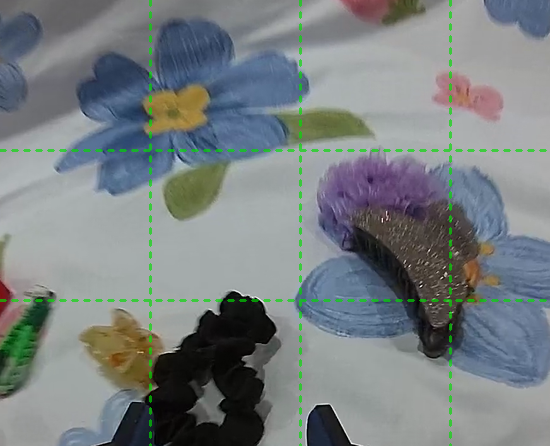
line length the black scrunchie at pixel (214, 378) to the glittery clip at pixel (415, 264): 11 centimetres
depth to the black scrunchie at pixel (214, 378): 16 centimetres
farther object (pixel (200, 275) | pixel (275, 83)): Pixel (275, 83)
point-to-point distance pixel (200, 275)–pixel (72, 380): 10 centimetres
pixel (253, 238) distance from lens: 26 centimetres
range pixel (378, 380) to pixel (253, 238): 13 centimetres
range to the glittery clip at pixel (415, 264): 18 centimetres
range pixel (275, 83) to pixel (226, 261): 25 centimetres
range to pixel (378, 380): 16 centimetres
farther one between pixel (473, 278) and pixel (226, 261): Pixel (226, 261)
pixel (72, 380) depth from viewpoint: 19 centimetres
